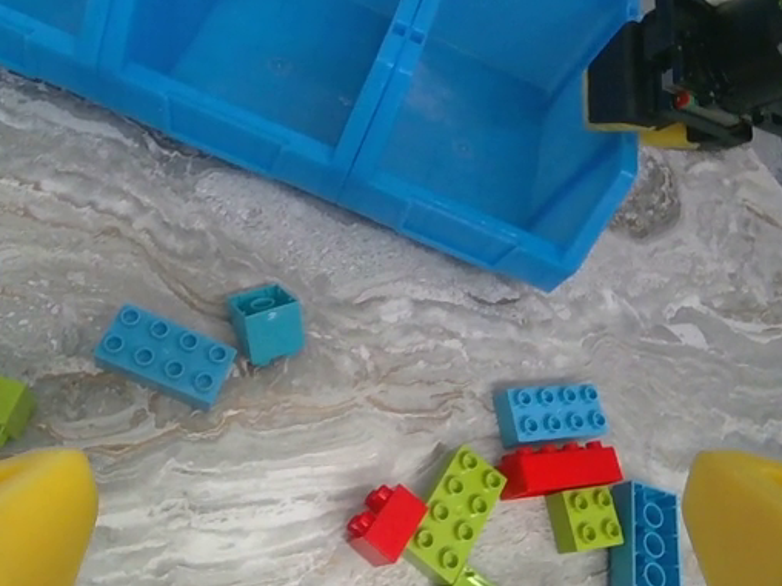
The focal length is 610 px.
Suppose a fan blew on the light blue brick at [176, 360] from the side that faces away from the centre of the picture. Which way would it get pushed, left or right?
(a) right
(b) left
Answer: a
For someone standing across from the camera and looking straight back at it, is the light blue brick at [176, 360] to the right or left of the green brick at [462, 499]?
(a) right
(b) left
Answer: a
